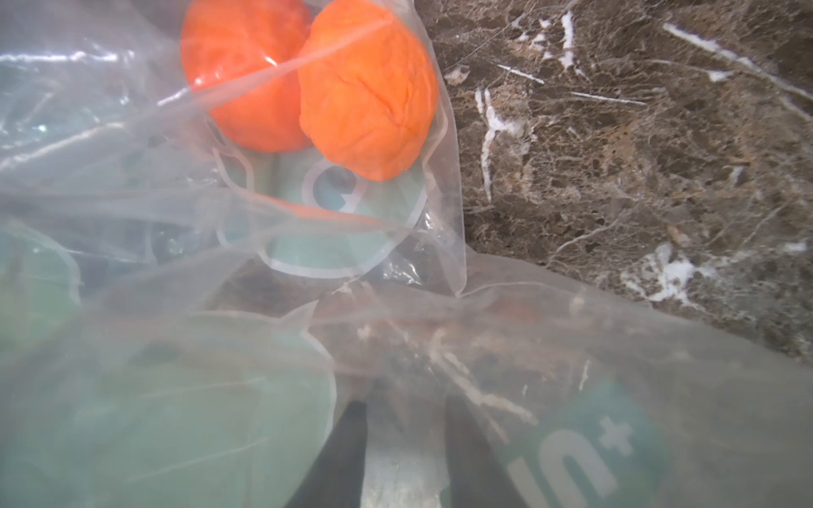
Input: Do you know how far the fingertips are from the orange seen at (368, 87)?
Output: 11.5 cm
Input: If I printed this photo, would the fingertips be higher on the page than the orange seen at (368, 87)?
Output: no
